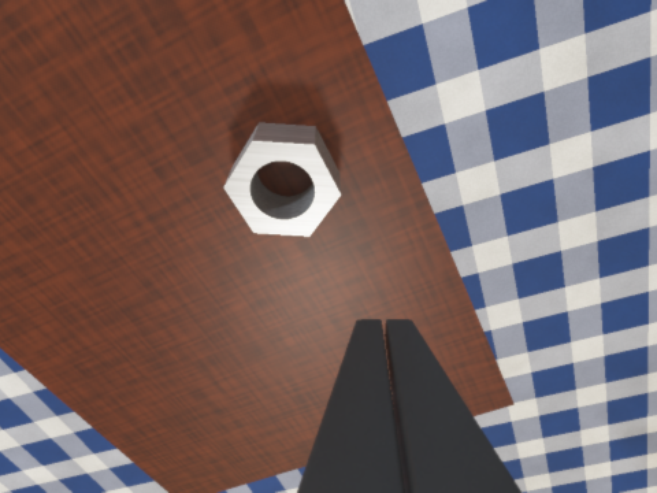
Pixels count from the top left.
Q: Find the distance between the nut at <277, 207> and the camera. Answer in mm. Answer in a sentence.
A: The nut at <277, 207> is at a depth of 199 mm.
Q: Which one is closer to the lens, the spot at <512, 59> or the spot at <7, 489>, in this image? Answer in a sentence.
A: Looking at the spot at <512, 59> and the spot at <7, 489>, the camera sits closer to the spot at <512, 59>.
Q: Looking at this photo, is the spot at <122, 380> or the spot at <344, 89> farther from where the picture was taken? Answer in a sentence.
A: Of the spot at <122, 380> and the spot at <344, 89>, the more remote from the camera is the spot at <122, 380>.
